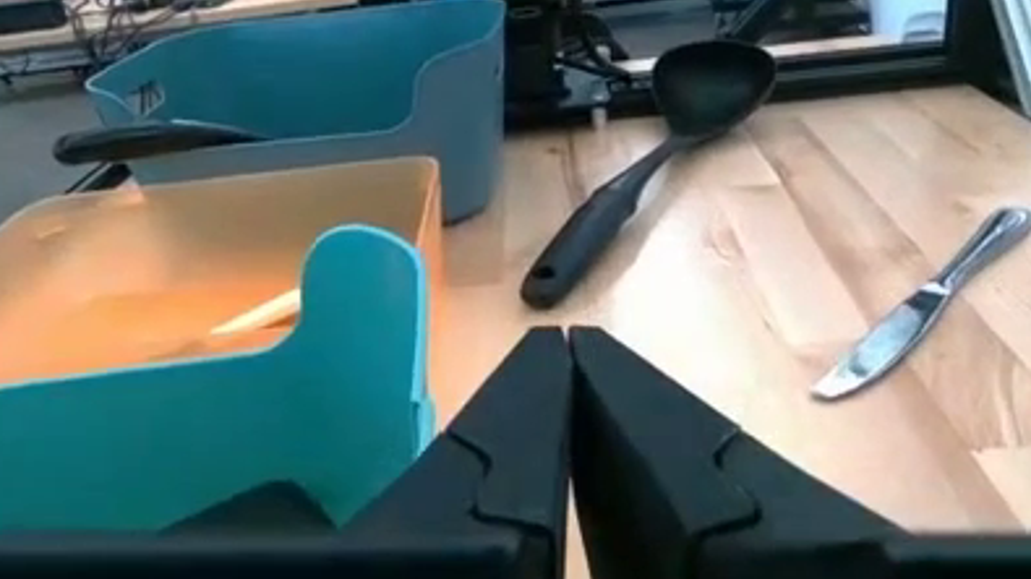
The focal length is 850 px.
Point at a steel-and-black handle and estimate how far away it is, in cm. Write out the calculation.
Position in the image: (121, 142)
Endpoints: (53, 151), (240, 130)
Apparent size = √((240 − 53)² + (151 − 130)²) = 188 px
Physical size ≈ 10.8 cm
Depth = focal length × physical size / apparent size = 850 × 10.8 / 188 = 48.8 cm
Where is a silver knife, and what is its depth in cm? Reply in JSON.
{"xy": [886, 345], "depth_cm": 38.4}
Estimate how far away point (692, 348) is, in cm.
40.6
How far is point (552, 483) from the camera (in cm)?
6.7
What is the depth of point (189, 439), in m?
0.312
